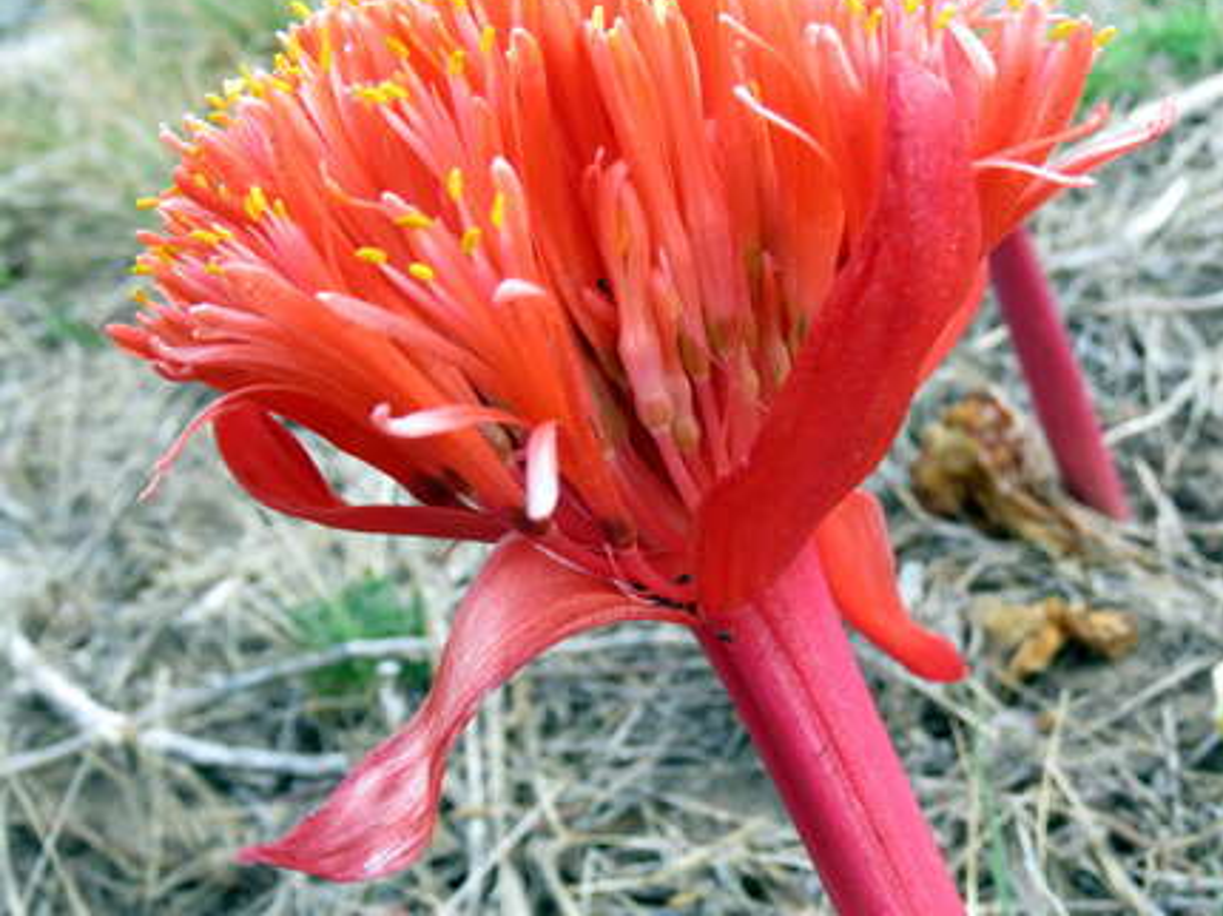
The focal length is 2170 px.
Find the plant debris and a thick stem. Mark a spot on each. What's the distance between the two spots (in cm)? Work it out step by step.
Plant debris: pixel (996, 476), depth ≈ 51.8 cm
Thick stem: pixel (1056, 376), depth ≈ 50.4 cm
Difference in the image plane ≈ 2.6 cm
Depth difference = 51.8 - 50.4 = 1.4 cm
Distance = √(difference in the image plane² + depth difference²) = √(2.6² + 1.4²) = 3.0 cm
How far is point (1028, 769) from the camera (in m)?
0.47
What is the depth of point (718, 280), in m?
0.34
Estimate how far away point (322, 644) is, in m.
0.53
